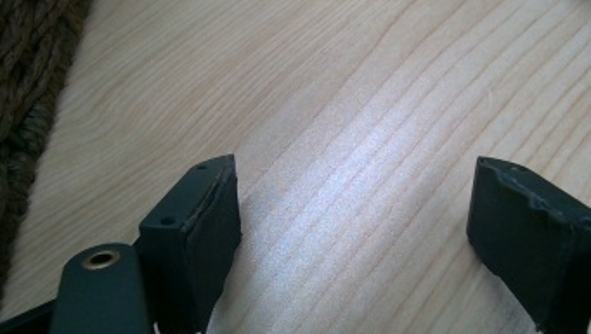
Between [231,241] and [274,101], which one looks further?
[274,101]

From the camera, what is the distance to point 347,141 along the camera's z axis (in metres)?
0.124

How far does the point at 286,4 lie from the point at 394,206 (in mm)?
98

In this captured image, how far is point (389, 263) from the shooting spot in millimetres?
104

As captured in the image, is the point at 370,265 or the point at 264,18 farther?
the point at 264,18

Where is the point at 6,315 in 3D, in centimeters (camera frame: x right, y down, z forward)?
(-7.7, 4.0, 10.3)

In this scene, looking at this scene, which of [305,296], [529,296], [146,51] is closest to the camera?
[529,296]

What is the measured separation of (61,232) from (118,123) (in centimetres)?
4.0

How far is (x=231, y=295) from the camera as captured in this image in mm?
102

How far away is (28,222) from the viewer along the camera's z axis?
11.6 centimetres

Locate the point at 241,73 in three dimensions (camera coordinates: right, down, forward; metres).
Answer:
(-0.019, -0.034, 0.141)

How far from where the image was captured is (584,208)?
6.4 centimetres

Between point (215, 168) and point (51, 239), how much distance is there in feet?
0.207

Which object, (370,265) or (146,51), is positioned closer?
(370,265)

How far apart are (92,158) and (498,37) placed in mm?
154

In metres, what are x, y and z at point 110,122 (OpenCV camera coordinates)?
(-0.063, -0.015, 0.133)

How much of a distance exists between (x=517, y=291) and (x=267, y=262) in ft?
0.205

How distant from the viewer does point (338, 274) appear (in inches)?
4.07

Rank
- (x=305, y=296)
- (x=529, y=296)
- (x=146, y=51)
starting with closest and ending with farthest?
1. (x=529, y=296)
2. (x=305, y=296)
3. (x=146, y=51)

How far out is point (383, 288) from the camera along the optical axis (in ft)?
0.331

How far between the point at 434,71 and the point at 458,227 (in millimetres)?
61

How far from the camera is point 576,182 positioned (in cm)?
11.2

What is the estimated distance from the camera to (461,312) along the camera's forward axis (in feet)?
0.316
